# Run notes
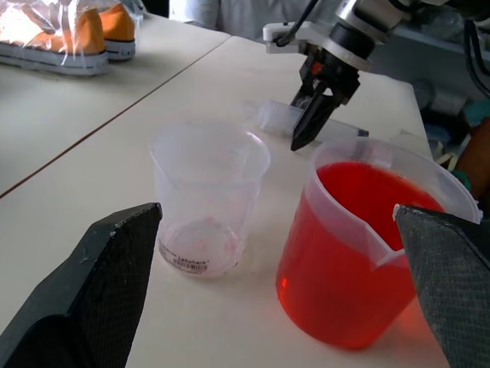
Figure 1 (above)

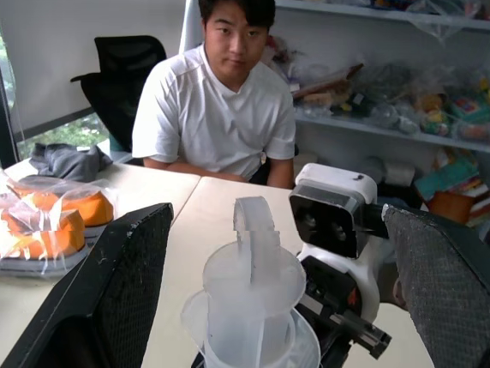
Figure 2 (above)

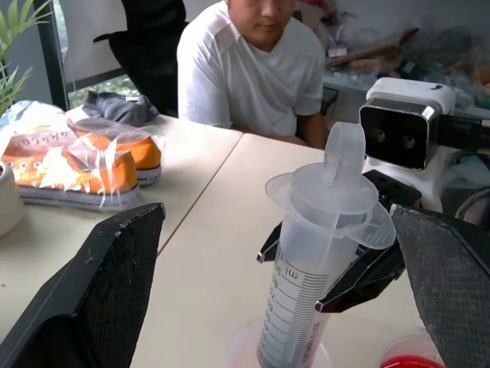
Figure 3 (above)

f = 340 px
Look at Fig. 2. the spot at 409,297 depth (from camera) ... 9 cm
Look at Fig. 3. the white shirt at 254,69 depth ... 86 cm
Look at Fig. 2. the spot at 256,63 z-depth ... 92 cm
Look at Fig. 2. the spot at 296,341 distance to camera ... 13 cm
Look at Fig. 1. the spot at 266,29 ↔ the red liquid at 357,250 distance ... 28 cm
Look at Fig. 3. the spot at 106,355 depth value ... 6 cm
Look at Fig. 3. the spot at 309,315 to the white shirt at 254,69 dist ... 78 cm
